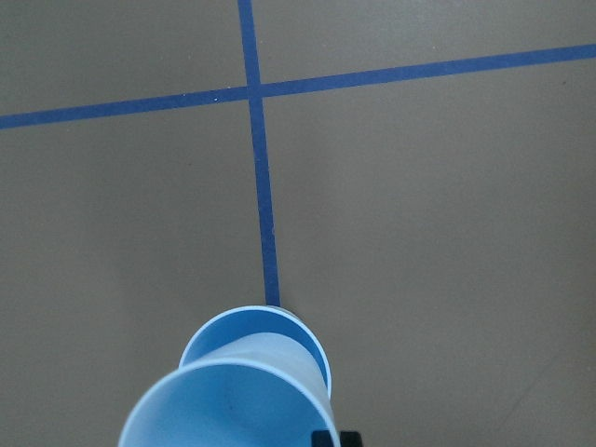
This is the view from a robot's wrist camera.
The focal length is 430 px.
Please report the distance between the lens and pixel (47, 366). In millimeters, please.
314 millimeters
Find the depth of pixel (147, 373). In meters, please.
0.309 meters
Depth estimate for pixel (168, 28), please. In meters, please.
0.323 meters
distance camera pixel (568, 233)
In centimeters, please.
29.6 centimeters
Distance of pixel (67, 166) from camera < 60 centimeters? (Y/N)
Y
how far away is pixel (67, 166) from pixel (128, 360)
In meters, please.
0.151 meters
